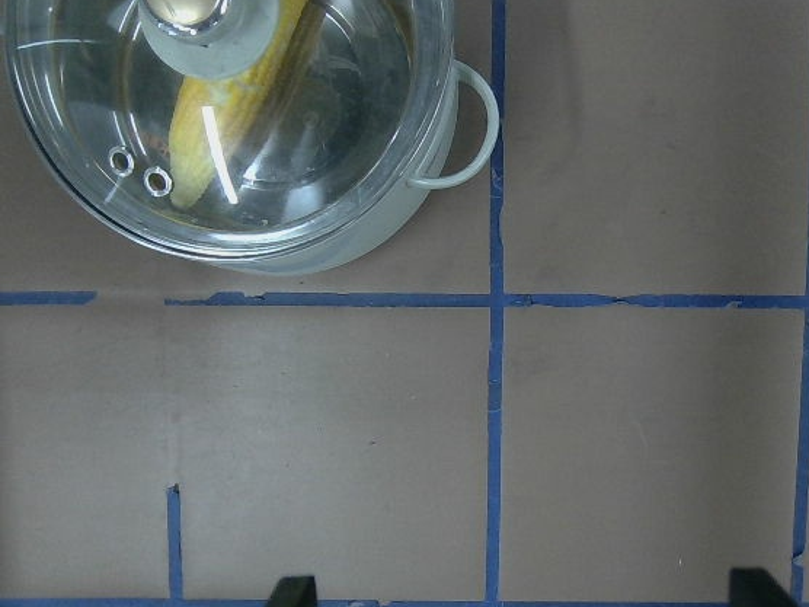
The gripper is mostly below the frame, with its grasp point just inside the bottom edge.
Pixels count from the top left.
From the tips of the fingers, how far is it to the lid located at (336, 80) (millimetres)? No need to be exact.
around 393 mm

Need the left-right offset of the corn located at (197, 118) wrt the fingertips. Report lengths in millimetres. No need to be exact.
178 mm left

Is the corn located at (197, 118) higher or lower than the gripper's aim point in the wrist camera, and by what distance (millimetres)? No need to be exact.
165 mm up

How deep is the corn located at (197, 118) relative to the fingertips, in the gripper's pointing direction (millimetres)? No need to be exact.
around 270 mm

